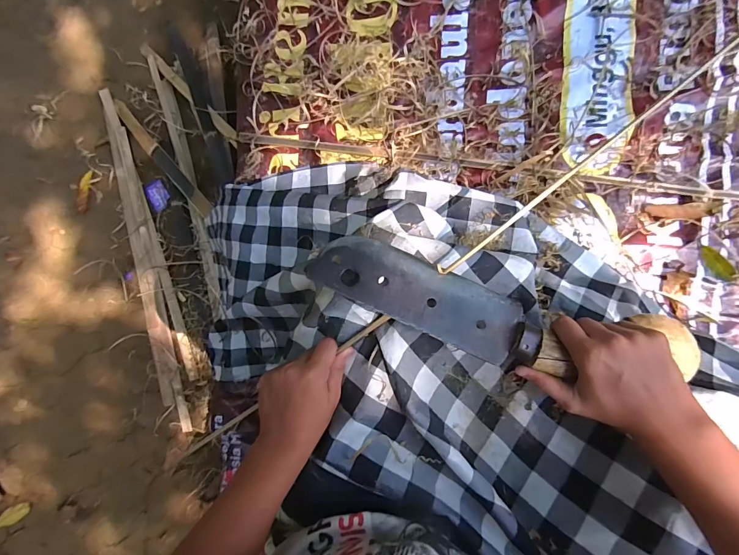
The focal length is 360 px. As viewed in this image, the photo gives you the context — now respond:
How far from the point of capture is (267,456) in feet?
1.196

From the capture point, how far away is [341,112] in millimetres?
568

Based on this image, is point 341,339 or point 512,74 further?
point 512,74

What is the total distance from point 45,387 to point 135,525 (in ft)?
1.698

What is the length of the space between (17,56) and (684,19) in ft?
5.313

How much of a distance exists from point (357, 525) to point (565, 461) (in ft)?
0.768

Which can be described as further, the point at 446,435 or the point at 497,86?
the point at 497,86

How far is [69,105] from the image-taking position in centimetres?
106.4

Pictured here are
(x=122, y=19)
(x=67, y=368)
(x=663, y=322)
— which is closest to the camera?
(x=663, y=322)

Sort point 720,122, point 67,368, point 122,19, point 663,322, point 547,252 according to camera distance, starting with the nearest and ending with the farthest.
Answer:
point 663,322 → point 547,252 → point 720,122 → point 122,19 → point 67,368

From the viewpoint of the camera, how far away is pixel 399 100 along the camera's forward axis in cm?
57.3

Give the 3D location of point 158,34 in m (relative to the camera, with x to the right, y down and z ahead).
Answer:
(-0.602, -0.693, 1.040)

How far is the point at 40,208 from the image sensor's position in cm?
107.7

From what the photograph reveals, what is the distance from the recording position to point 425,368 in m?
0.390

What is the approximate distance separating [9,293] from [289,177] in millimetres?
1096

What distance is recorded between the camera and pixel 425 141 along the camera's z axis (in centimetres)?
55.2

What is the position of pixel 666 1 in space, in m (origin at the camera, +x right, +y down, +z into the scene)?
(0.436, -0.404, 0.535)

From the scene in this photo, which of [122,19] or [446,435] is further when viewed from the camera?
[122,19]

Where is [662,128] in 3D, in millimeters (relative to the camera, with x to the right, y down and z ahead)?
(430, -218, 536)

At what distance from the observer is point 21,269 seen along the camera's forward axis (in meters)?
1.112

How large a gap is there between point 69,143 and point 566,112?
132.9 cm

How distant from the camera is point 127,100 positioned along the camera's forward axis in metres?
1.036

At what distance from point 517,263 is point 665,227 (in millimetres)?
288
